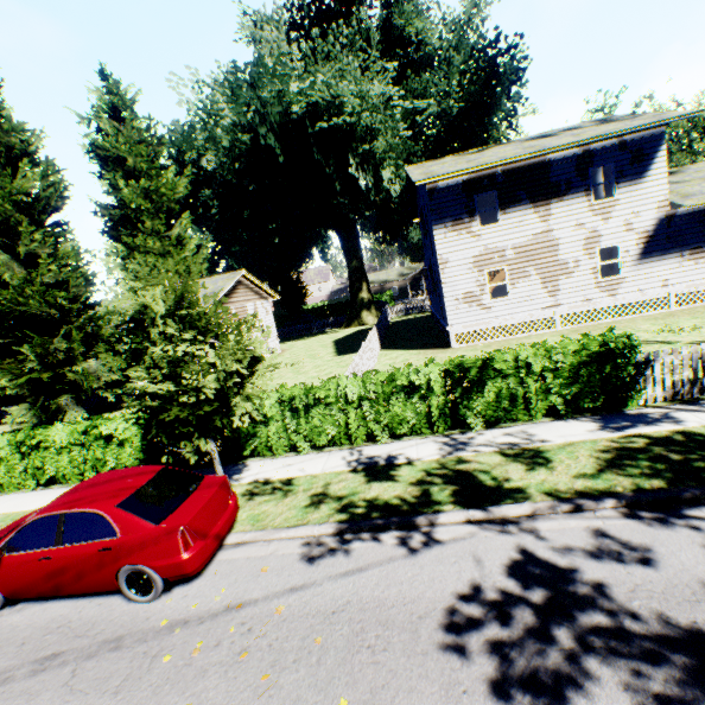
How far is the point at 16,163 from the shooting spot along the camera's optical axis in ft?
63.1

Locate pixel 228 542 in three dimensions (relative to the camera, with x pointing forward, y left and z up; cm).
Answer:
(696, 228, -351)

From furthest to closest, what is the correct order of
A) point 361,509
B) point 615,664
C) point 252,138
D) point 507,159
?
point 252,138
point 507,159
point 361,509
point 615,664

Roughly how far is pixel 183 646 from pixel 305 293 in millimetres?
41402

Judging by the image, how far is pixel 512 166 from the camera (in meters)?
17.4

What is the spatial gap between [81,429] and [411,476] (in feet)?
30.7

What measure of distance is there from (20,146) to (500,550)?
84.5 feet

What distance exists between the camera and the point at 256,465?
9.92m

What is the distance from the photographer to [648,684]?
349 cm

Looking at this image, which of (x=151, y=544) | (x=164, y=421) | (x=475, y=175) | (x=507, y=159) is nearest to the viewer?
(x=151, y=544)

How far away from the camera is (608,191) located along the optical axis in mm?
21010

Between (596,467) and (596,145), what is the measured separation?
53.5 feet

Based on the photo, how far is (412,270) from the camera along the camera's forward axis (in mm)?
69879

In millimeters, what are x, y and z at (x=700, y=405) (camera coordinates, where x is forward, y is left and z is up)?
(8230, -7586, -1155)

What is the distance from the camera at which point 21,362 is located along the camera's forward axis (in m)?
20.6

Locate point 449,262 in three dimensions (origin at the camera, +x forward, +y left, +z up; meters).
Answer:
(18.58, -4.74, 4.37)

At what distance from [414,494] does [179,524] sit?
13.3ft

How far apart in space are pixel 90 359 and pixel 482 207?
77.0ft

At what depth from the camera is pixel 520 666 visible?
3873 mm

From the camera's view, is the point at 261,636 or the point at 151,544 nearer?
the point at 261,636

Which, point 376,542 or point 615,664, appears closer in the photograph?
point 615,664

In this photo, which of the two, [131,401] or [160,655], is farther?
[131,401]

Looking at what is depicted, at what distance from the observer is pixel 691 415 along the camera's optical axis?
25.8 ft
